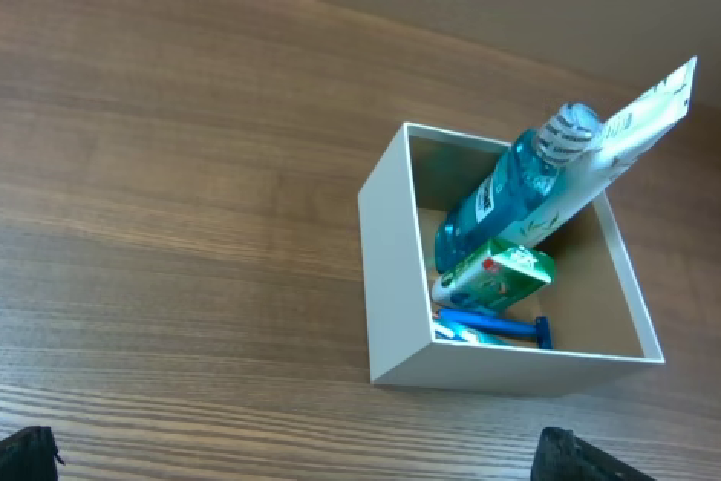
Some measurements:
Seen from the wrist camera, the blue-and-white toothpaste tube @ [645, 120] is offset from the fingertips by 232 mm to the right.
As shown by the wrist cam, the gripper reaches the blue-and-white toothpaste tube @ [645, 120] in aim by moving up.
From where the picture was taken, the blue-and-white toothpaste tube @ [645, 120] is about 328 mm away.
